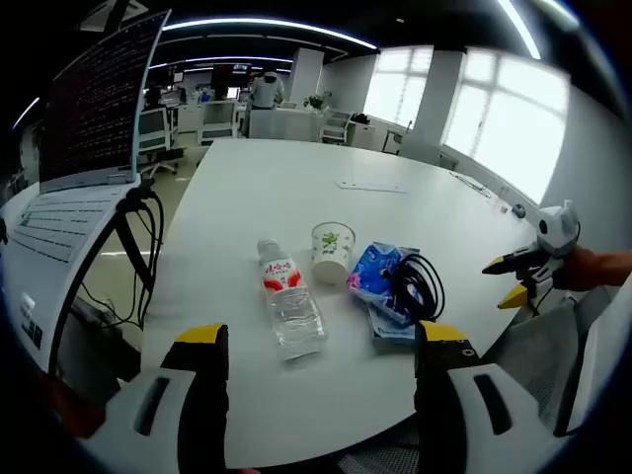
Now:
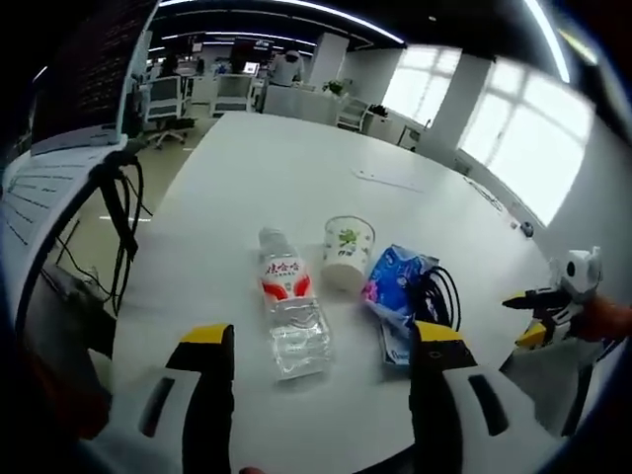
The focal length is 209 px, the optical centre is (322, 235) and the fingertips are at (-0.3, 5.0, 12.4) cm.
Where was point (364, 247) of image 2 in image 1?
[344, 245]
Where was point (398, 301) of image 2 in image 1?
[381, 287]
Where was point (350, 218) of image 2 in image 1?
[331, 224]
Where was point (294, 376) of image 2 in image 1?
[295, 356]
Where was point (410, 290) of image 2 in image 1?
[390, 277]
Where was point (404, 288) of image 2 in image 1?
[383, 275]
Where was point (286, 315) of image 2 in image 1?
[285, 307]
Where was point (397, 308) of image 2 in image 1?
[380, 293]
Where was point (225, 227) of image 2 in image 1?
[227, 244]
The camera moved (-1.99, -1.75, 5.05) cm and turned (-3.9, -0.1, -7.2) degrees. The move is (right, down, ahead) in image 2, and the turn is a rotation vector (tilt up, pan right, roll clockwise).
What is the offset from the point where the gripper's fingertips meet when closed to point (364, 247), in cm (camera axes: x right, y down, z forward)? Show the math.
Same point in image 1: (344, 245)
Lens distortion: small
Corrected for the turn = (344, 245) rotated by (3.9, 0.1, 7.2) degrees = (344, 234)
Shift in x = 344 - 364 = -20 px
Pixels from centre = 344 - 322 = 22 px
Depth = (focal length * move right - pixels from centre * move ahead) / shift = (209 * (-1.99) - 22 * 5.05) / (-20) = (-415.91 - 111.1) / (-20) = -527.01 / (-20) = 26.4 cm
Right of the camera: about 5.5 cm
Down from the camera: about 1.5 cm
From the fingertips = (right, down, depth) - fingertips = (5.5, 1.5, 26.4) - (-0.3, 5.0, 12.4) = (5.8, -3.5, 14.0) cm
Would closing now pinch that exact spot? no
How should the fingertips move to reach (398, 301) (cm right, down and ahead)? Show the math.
Same point in image 1: (381, 287)
Lens distortion: too large to triangulate
Depth by eye: about 24.7 cm
Right of the camera: about 9.8 cm
Down from the camera: about 8.5 cm
From the fingertips = (right, down, depth) - fingertips = (9.8, 8.5, 24.7) - (-0.3, 5.0, 12.4) = (10.1, 3.5, 12.3) cm
Would closing now pinch that exact spot? no
